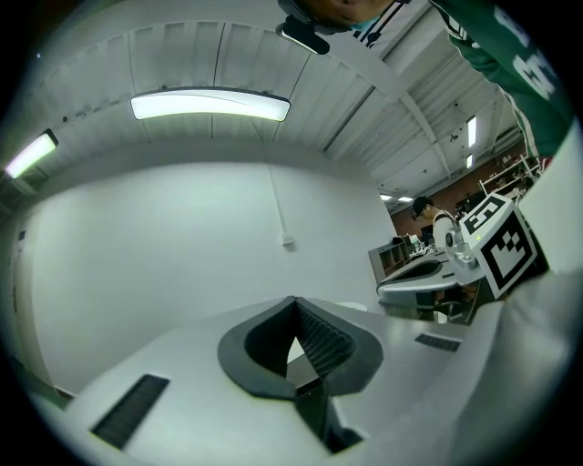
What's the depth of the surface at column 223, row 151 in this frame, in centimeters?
115.0
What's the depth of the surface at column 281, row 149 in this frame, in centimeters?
147.4
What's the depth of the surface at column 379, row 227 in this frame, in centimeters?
176.8
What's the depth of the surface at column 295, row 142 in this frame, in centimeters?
152.0
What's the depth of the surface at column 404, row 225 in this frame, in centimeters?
467.8
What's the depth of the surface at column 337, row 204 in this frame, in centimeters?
152.6
